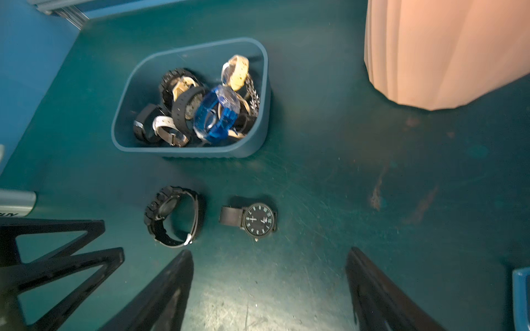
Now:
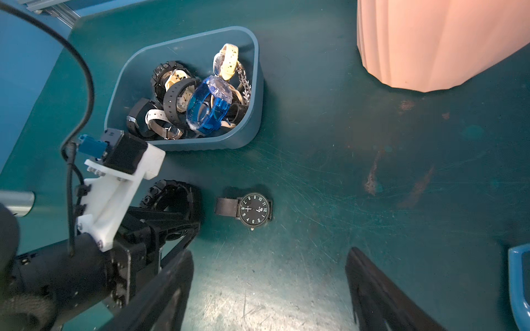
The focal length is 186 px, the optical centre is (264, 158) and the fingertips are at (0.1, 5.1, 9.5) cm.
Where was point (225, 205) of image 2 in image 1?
[229, 214]
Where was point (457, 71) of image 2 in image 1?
[464, 91]
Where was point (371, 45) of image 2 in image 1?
[380, 60]
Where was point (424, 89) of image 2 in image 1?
[430, 107]
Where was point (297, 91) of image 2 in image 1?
[304, 103]
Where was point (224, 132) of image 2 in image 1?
[232, 142]
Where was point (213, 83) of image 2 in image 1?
[222, 93]
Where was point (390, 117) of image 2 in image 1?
[395, 133]
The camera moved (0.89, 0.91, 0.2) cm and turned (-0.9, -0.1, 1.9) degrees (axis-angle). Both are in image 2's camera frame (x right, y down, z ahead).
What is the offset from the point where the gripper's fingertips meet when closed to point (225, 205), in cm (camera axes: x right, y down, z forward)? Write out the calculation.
In image 1: (229, 214)
Lens distortion: small
With the camera's turn undone = (229, 214) rotated by (0.9, 0.1, -1.9) degrees = (231, 212)
Shift in y = 212 - 205 = 7 px, too small to triangulate
Depth ≈ 24.4 cm
Right of the camera ≈ -5.1 cm
Down from the camera ≈ 5.7 cm
Offset = (right, down, depth) - fingertips = (-5.1, 5.7, 24.4) - (0.1, 5.1, 9.5) = (-5.2, 0.6, 14.9) cm
Between the fingers? no
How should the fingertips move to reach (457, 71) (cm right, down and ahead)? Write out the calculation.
In image 1: (464, 91)
Lens distortion: small, but non-square pixels can throw off triangulation
Depth ≈ 18.5 cm
Right of the camera ≈ 19.3 cm
Down from the camera ≈ -8.1 cm
Offset = (right, down, depth) - fingertips = (19.3, -8.1, 18.5) - (0.1, 5.1, 9.5) = (19.2, -13.2, 9.0) cm
Between the fingers? no
